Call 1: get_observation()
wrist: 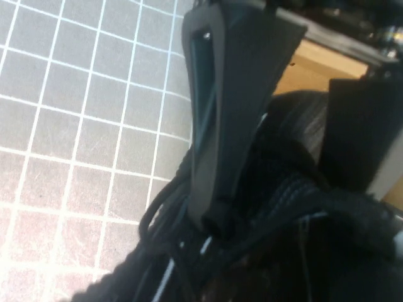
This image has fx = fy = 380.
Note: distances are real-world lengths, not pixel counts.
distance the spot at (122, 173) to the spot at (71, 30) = 6.2in
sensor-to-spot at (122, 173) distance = 15.0in
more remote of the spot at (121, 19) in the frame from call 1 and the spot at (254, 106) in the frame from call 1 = The spot at (121, 19) in the frame from call 1
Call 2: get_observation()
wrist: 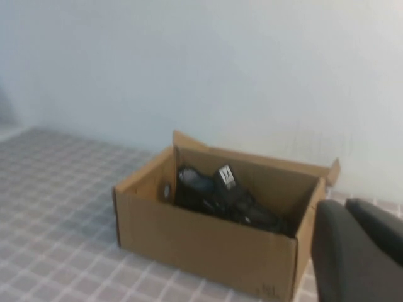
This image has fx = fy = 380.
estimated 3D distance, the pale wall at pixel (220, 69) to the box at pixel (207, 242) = 16.9in
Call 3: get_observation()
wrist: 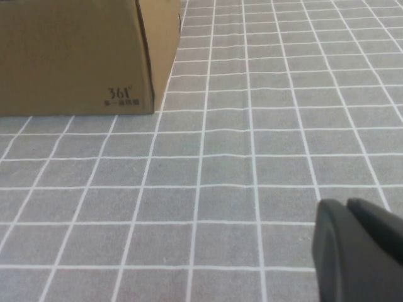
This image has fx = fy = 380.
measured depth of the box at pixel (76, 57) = 14.5in
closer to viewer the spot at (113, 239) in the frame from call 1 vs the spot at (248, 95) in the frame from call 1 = The spot at (248, 95) in the frame from call 1
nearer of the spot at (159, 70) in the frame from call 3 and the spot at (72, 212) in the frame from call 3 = The spot at (72, 212) in the frame from call 3
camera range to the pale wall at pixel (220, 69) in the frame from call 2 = 34.2in
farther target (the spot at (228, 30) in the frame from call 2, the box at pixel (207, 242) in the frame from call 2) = The spot at (228, 30) in the frame from call 2
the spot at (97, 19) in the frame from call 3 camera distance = 13.5in
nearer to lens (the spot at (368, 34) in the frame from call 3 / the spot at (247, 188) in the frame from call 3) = The spot at (247, 188) in the frame from call 3
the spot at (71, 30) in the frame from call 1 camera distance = 15.3in
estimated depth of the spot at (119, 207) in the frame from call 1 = 14.7in
